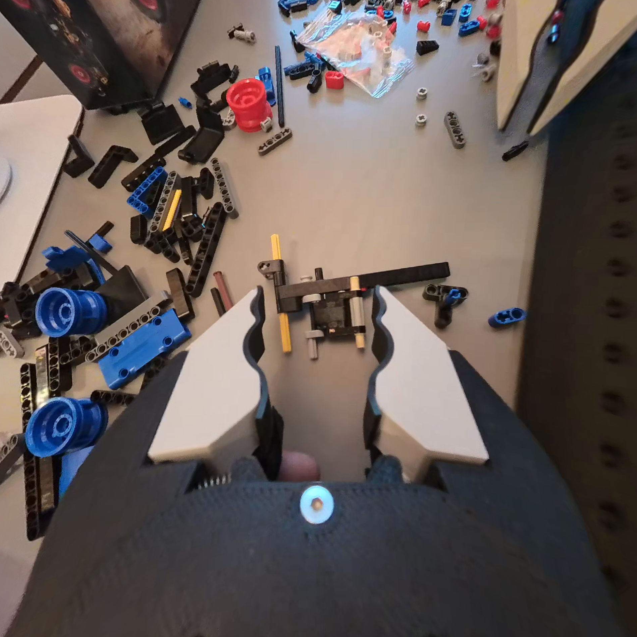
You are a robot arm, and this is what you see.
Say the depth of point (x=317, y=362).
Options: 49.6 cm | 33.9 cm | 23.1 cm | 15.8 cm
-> 15.8 cm
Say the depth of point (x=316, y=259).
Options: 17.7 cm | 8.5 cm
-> 17.7 cm
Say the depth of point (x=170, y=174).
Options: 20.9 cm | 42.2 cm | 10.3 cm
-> 20.9 cm
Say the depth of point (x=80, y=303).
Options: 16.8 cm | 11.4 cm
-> 16.8 cm
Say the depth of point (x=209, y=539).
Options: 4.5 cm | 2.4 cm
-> 4.5 cm
